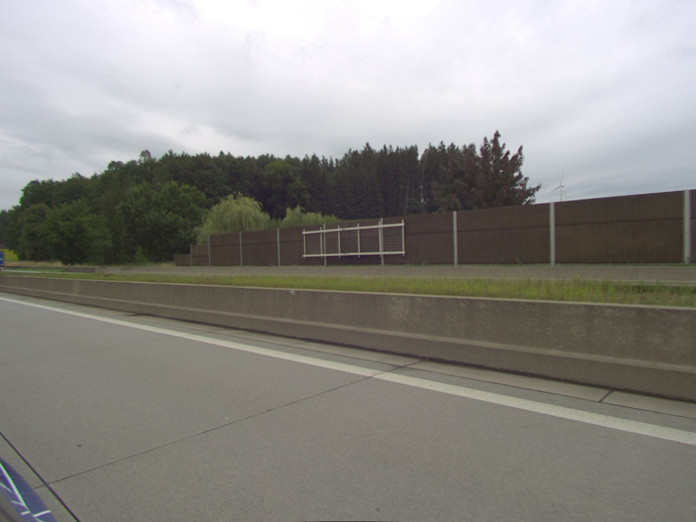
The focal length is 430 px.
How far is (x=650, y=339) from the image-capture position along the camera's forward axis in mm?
4848

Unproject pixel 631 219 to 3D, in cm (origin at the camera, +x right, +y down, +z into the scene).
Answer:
(1421, -200, 2167)

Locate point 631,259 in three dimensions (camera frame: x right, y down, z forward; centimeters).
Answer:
(1425, -10, 2172)

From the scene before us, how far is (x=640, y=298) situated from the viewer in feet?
17.7

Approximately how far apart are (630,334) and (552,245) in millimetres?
20966

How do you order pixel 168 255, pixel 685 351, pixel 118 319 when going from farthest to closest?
pixel 168 255 → pixel 118 319 → pixel 685 351

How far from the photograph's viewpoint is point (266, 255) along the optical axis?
1624 inches

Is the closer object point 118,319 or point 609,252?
point 118,319

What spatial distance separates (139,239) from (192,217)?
963 centimetres

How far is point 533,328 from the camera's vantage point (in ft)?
18.8

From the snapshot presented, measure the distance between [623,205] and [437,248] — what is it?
10.8m

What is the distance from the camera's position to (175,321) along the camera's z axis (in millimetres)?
11801

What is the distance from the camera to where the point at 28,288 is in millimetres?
22688

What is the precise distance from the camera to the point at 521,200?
29.8 m

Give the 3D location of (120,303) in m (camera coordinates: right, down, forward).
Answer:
(-7.61, 1.39, 14.58)

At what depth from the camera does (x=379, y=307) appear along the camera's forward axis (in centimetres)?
745

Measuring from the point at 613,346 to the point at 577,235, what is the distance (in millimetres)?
20502

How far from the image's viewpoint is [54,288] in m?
19.7

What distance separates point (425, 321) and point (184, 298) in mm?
7548

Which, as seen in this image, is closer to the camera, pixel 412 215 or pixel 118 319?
pixel 118 319

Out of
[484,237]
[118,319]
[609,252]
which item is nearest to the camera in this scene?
[118,319]

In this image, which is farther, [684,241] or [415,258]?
[415,258]

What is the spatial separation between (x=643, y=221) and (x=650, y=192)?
1.38 m
